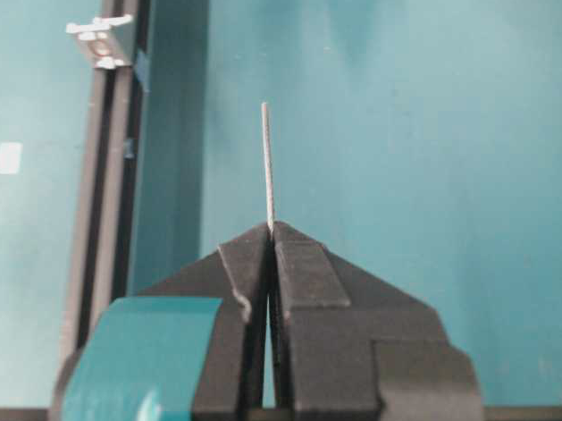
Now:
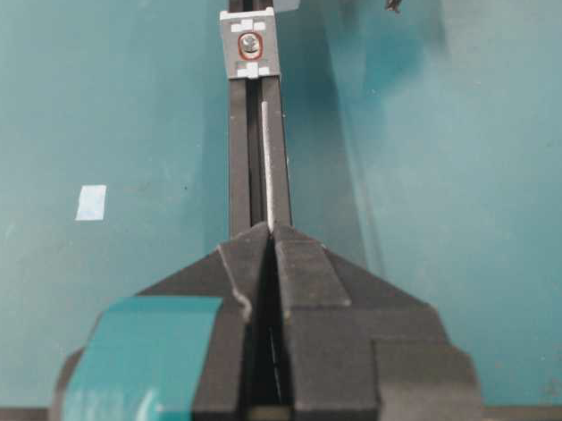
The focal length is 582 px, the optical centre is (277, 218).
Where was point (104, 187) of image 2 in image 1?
[18, 144]
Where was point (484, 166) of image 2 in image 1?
[310, 130]
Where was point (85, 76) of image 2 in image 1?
[5, 42]
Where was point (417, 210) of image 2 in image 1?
[249, 168]
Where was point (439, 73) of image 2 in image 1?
[294, 38]
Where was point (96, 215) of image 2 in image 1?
[12, 170]
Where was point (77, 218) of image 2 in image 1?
out of view
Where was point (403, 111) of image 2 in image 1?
[256, 76]
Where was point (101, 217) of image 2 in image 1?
[16, 172]
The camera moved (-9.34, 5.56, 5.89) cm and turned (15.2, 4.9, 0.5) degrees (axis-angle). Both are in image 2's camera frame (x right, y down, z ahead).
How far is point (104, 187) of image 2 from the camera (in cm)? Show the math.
Same point in image 1: (18, 144)
Lens distortion: small
Corrected for the turn = (18, 144) rotated by (-15.2, -4.9, -0.5) degrees = (-45, 302)
Disparity in x = -45 − 104 = -149 px
Pixels from centre = -45 − 277 = -322 px
Depth = (focal length × move right − pixels from centre × move ahead) ÷ disparity = (582 × (-9.34) − (-322) × 5.89) ÷ (-149) = (-5435.88 − (-1896.58)) ÷ (-149) = -3539.3 ÷ (-149) = 23.8 cm
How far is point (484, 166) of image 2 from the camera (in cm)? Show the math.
Same point in image 1: (310, 130)
Lens distortion: small
Corrected for the turn = (310, 130) rotated by (-15.2, -4.9, -0.5) degrees = (260, 285)
Disparity in x = 260 − 484 = -224 px
Pixels from centre = 260 − 277 = -17 px
Depth = (focal length × move right − pixels from centre × move ahead) ÷ disparity = (582 × (-9.34) − (-17) × 5.89) ÷ (-224) = (-5435.88 − (-100.13)) ÷ (-224) = -5335.75 ÷ (-224) = 23.8 cm
